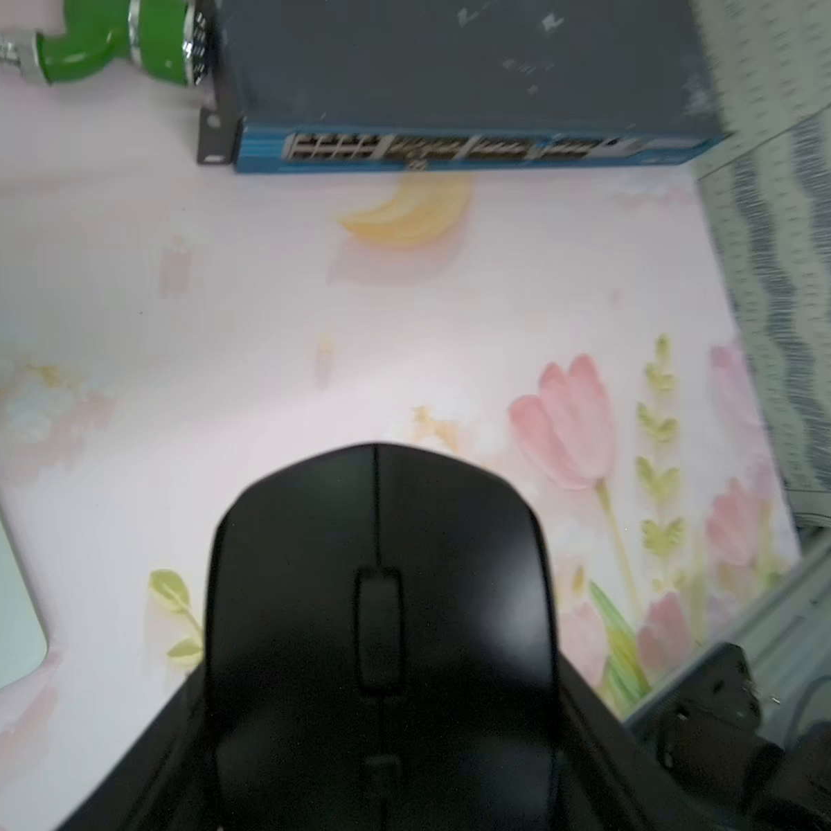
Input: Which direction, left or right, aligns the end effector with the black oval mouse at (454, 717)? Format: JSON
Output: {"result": "right"}
